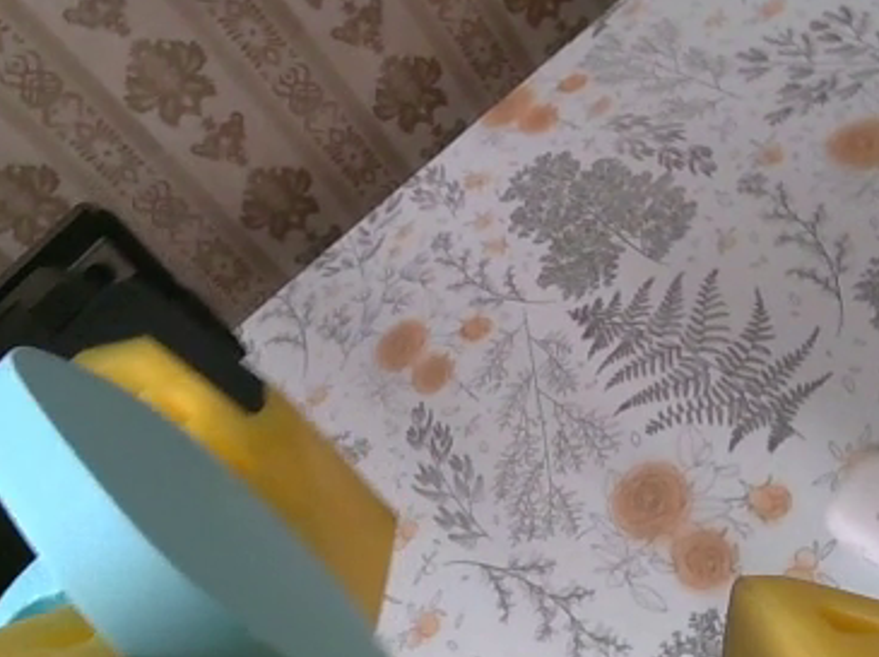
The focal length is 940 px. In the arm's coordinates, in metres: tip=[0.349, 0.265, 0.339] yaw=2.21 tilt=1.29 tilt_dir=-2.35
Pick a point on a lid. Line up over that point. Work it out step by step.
Lid: pixel (177, 557)
Going straight down, the gripper lands: below the image
Gap right in the image ≈ -0.012 m
Gap up in the image ≈ -0.003 m
Image right, in the arm's axes = (cos(yaw), sin(yaw)) = (cos(2.21), sin(2.21)) = (-0.597, 0.803)
Image up, in the arm's axes = (-sin(yaw), cos(yaw)) = (-0.803, -0.597)
Move = gap right · image right + gap up · image up = -0.012 · (-0.597, 0.803) + (-0.003) · (-0.803, -0.597) = (0.010, -0.008) m
Target = tip + move = (0.349, 0.265) + (0.010, -0.008) = (0.359, 0.257) m
Distance to move = √(0.010² + (-0.008)²) = 0.013 m
Lined up before moving (within 0.02 m)? 0.013 < 0.02, so yes
